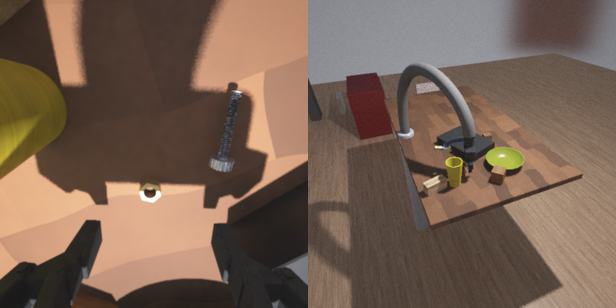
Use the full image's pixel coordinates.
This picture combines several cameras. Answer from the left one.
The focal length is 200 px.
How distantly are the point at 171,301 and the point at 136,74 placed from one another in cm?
18.8

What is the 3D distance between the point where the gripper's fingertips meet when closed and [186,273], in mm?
71

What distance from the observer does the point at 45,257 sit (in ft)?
0.525

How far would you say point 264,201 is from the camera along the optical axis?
0.133 meters

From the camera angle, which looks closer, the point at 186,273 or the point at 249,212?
the point at 249,212

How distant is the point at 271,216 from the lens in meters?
0.123

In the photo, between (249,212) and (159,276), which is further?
(159,276)

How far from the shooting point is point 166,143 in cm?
12.2

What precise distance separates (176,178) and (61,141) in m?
0.077

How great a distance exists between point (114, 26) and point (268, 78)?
8.7 centimetres

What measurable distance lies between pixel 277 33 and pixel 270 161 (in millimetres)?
73

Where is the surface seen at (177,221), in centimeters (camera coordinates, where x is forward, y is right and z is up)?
(14.3, 1.7, -5.0)

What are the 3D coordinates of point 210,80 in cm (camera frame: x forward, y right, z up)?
(10.8, 3.2, 4.1)

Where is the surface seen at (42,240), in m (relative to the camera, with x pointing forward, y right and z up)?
(0.154, -0.085, -0.067)

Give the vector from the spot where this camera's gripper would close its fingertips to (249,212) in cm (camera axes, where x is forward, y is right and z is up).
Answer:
(2.0, 6.7, 0.5)

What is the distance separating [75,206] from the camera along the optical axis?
0.465ft

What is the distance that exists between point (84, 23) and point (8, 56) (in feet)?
0.151

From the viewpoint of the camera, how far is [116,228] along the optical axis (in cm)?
14.7

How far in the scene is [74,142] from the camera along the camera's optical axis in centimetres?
12.5

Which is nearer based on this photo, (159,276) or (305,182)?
(305,182)

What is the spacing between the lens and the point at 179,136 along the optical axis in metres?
0.120

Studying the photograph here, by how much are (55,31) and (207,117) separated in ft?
0.308

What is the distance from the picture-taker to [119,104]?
11.5 cm

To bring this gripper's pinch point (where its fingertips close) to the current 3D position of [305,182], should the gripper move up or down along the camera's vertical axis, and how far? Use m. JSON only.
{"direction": "up", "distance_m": 0.028}
